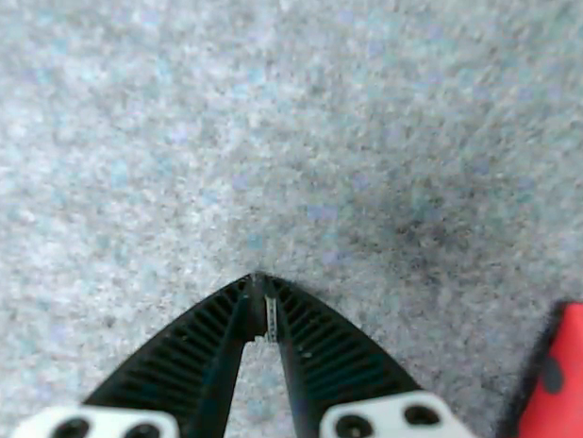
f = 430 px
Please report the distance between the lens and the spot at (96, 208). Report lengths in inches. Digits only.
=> 4.2
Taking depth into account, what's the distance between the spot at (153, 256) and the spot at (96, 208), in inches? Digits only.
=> 0.7
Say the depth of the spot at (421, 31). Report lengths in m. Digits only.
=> 0.093
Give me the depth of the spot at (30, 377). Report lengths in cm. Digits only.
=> 13.0
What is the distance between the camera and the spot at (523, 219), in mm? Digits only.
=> 114
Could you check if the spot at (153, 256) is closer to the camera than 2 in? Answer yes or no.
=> no
